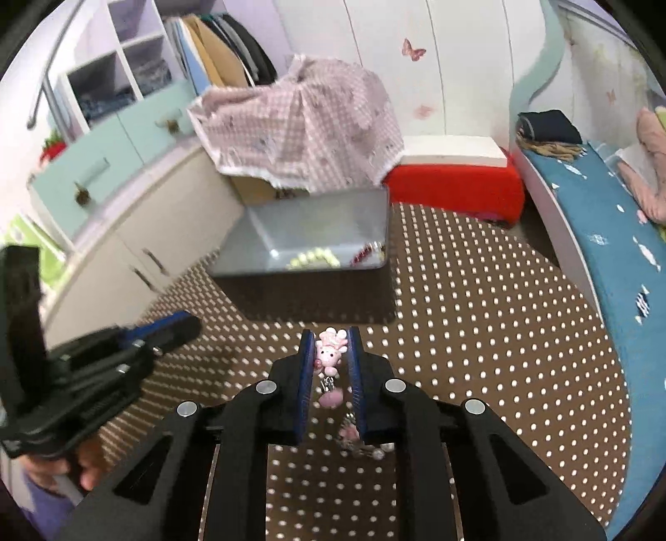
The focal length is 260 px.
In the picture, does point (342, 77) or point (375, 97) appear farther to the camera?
point (375, 97)

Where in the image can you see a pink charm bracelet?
(329,354)

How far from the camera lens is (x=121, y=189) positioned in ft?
2.021

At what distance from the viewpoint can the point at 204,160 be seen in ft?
2.664

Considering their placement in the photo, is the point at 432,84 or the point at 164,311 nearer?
the point at 164,311

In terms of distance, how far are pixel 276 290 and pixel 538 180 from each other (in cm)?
114.7

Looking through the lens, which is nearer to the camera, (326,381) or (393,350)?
(326,381)

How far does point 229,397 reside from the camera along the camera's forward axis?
190 millimetres

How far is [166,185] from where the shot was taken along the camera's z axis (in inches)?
27.18

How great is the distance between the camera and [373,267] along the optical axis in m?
0.152

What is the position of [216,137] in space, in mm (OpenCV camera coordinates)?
(-402, -503, 766)

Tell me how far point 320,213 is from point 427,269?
4.46 inches

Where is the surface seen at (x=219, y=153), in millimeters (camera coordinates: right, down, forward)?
(-393, -450, 798)

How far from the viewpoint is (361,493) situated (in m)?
0.120

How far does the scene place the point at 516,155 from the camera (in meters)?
0.959

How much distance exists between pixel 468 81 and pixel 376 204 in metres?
1.315

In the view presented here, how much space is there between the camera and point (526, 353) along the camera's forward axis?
144 millimetres

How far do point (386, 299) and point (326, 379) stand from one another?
8.3 centimetres
